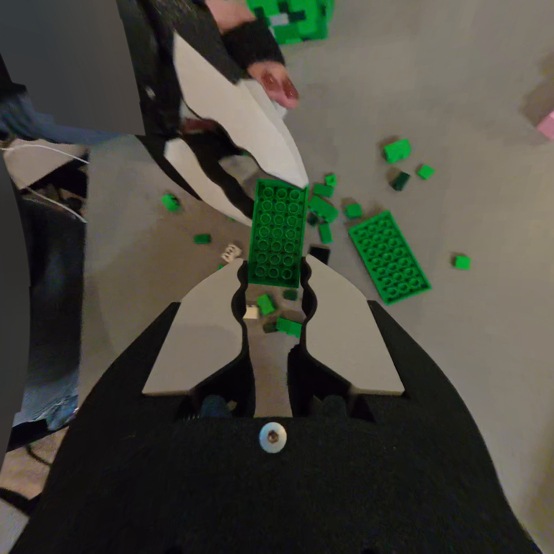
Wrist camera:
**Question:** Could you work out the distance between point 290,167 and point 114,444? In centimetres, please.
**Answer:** Close to 12.8 cm.

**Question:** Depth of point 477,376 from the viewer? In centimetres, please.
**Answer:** Around 15.4 cm.

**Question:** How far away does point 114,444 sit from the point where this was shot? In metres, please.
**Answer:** 0.052 m from the camera.

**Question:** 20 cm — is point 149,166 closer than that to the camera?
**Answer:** No.

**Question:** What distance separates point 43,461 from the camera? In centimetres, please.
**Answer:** 122.5 cm.

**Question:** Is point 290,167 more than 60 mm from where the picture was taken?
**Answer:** Yes.

